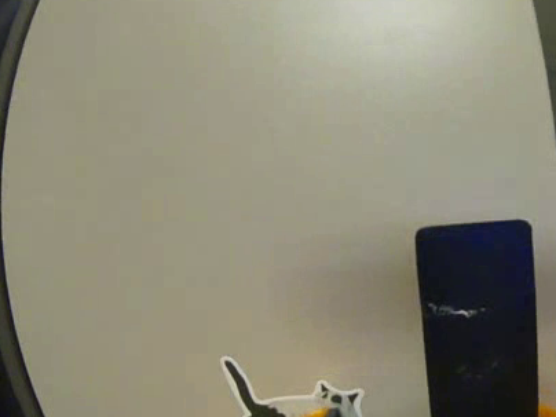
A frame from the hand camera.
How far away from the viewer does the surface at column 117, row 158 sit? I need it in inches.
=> 6.8 in
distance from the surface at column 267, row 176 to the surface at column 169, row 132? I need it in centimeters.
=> 4.6 cm
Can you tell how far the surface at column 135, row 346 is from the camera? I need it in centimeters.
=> 17.0 cm
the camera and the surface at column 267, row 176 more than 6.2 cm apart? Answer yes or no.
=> yes
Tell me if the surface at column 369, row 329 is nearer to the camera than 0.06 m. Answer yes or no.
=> no
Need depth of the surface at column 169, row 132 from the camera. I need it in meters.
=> 0.167 m
